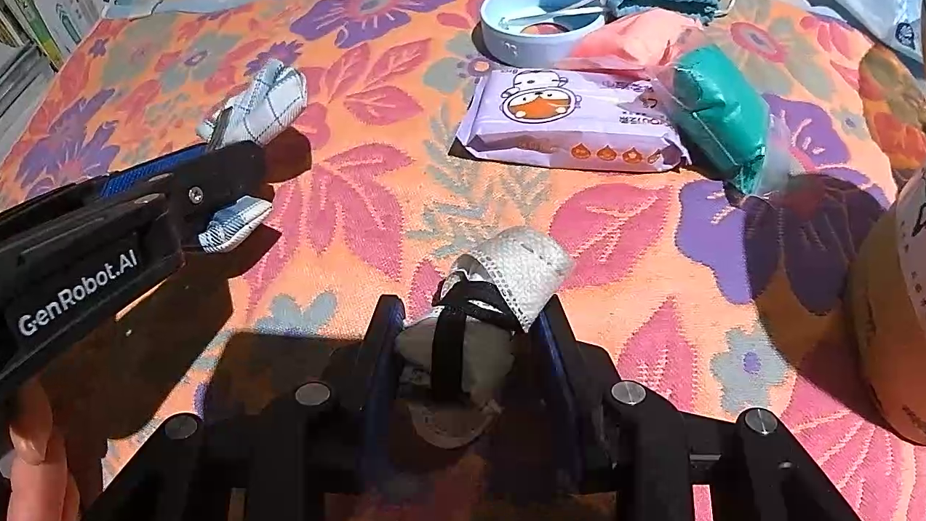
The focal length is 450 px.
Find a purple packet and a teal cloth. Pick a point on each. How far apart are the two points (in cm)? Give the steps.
Purple packet: at (529, 116), depth ≈ 16.3 cm
Teal cloth: at (722, 113), depth ≈ 13.7 cm
Difference in the image plane ≈ 6.6 cm
Depth difference = 16.3 - 13.7 = 2.6 cm
Distance = √(difference in the image plane² + depth difference²) = √(6.6² + 2.6²) = 7.1 cm
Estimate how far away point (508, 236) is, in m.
0.114
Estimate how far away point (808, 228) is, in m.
0.134
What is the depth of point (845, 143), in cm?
15.7
